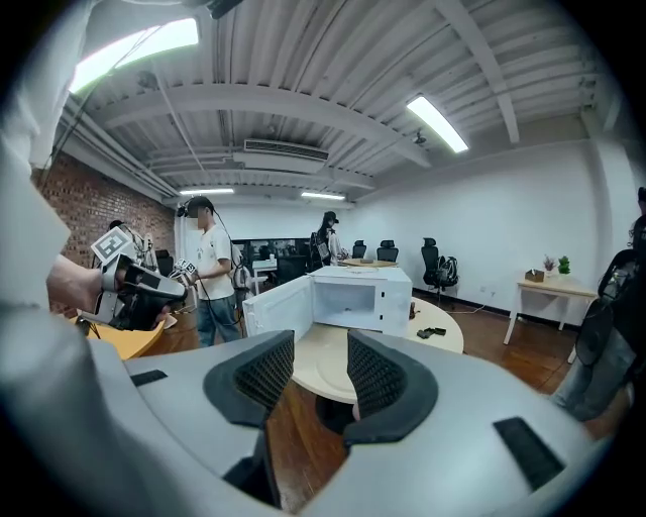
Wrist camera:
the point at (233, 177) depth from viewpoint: 344 cm
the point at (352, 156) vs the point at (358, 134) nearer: the point at (358, 134)
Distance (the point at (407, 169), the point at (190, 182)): 550 cm
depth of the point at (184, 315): 203 cm
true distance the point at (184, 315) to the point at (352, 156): 451 cm
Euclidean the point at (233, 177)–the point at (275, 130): 210 cm
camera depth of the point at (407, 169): 297 cm
